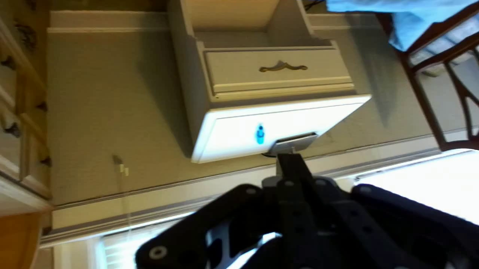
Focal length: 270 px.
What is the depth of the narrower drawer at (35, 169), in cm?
68.0
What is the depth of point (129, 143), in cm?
93.0
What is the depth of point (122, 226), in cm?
80.9
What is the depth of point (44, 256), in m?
0.733
